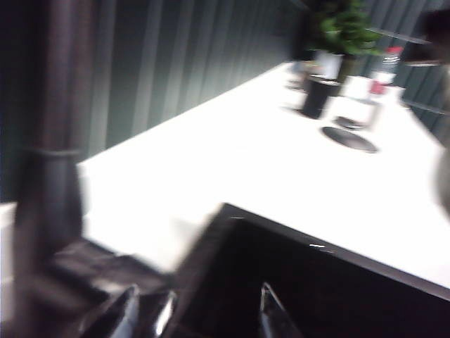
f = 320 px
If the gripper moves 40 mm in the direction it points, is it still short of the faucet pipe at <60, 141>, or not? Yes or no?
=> yes
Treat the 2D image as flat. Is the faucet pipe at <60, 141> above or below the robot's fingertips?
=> above
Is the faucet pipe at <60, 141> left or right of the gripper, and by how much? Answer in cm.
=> 6.8 cm to the left
